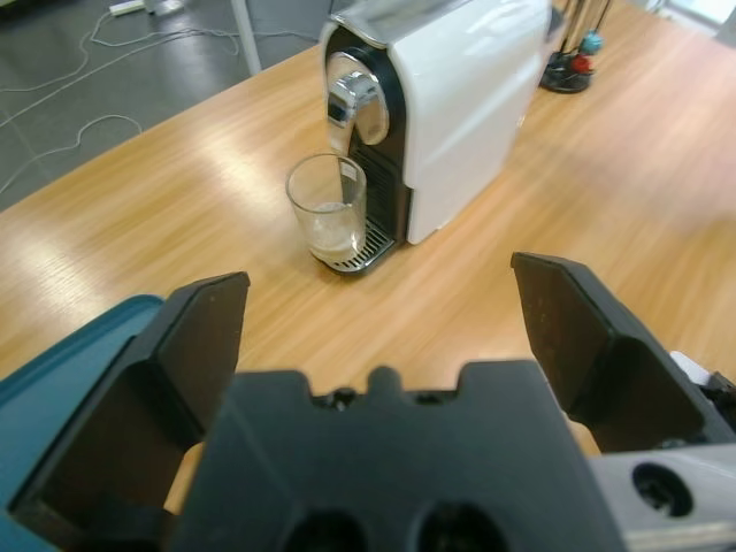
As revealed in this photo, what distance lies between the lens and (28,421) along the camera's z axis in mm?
308

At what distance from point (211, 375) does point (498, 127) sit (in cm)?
37.0

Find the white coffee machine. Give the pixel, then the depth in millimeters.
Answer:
(460,93), 267 millimeters

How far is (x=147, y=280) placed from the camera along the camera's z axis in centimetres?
38.4

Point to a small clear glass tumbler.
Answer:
(328,211)

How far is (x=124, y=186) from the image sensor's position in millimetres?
447

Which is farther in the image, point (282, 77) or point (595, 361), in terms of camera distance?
point (282, 77)

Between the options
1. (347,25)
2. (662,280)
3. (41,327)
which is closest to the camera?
(347,25)

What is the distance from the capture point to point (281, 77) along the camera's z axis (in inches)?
22.20

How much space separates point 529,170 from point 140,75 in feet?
7.42

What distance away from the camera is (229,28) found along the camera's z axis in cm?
206.7

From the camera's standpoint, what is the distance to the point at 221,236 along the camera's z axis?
413mm

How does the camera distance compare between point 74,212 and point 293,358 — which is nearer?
point 293,358

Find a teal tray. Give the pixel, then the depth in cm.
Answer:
(47, 380), 32.5 cm

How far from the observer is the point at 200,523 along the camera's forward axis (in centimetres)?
4.0

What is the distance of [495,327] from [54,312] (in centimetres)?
47.3

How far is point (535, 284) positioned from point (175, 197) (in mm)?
472

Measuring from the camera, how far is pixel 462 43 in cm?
24.4

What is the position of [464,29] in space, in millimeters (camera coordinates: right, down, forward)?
(63, -192, 242)

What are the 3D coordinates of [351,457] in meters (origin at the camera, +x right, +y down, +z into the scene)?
(-0.003, 0.021, 0.046)
